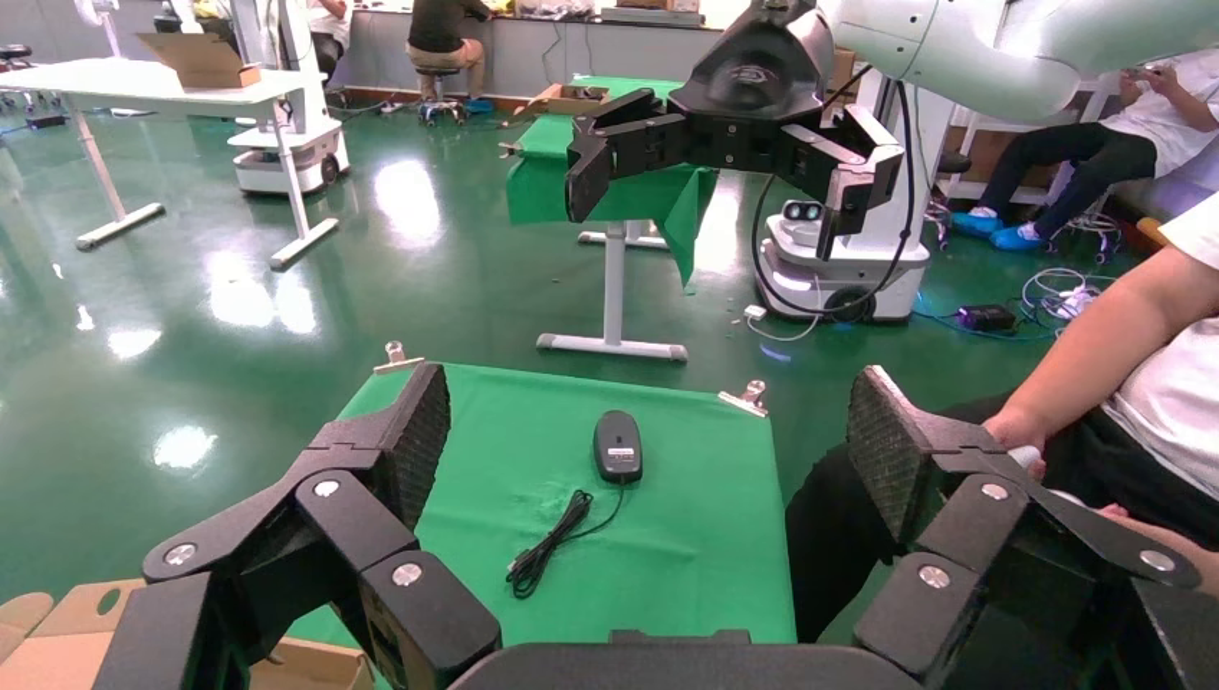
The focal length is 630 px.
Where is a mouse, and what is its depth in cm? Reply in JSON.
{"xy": [618, 444], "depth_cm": 85.1}
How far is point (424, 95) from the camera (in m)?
5.185
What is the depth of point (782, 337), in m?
2.429
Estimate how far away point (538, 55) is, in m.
5.113
